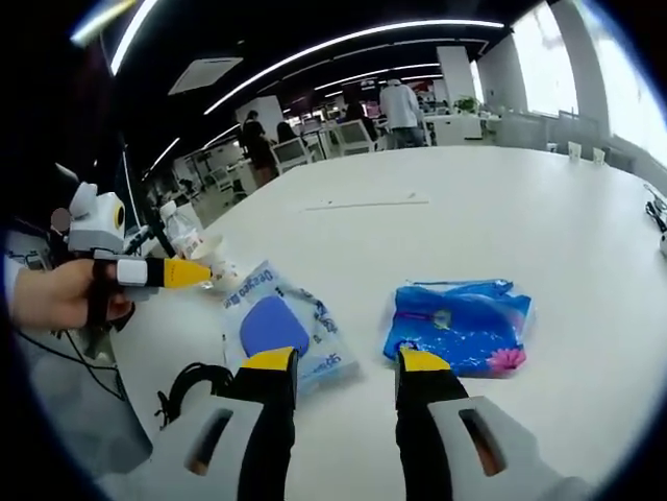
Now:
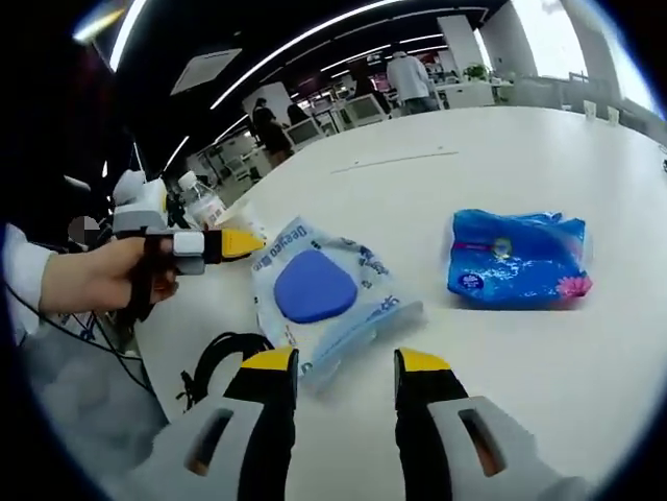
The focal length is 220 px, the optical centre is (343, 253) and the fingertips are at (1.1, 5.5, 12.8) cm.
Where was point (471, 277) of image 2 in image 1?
[408, 344]
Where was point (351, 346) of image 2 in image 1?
[297, 393]
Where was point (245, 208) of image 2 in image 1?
[220, 245]
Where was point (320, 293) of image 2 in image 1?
[278, 341]
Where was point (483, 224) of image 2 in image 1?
[424, 299]
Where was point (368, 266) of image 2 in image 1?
[320, 322]
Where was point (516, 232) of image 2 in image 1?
[457, 306]
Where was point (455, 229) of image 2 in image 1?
[397, 302]
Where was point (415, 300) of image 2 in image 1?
[354, 360]
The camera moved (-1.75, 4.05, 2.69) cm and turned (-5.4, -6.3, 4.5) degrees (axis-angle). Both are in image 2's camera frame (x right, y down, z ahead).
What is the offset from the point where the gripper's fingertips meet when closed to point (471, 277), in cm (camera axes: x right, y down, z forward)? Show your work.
Match in image 1: (408, 344)
Lens distortion: too large to triangulate
Depth ≈ 15.1 cm
Right of the camera ≈ 10.1 cm
Down from the camera ≈ 1.9 cm
From the fingertips = (right, down, depth) - fingertips = (10.1, 1.9, 15.1) - (1.1, 5.5, 12.8) = (9.0, -3.6, 2.3) cm
Would the fingertips close on that exact spot? no
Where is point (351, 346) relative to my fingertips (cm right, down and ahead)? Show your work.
Match in image 1: (297, 393)
Lens distortion: too large to triangulate
Depth ≈ 14.1 cm
Right of the camera ≈ 0.5 cm
Down from the camera ≈ 6.4 cm
From the fingertips = (right, down, depth) - fingertips = (0.5, 6.4, 14.1) - (1.1, 5.5, 12.8) = (-0.6, 0.9, 1.3) cm
Would the fingertips close on that exact spot? maybe
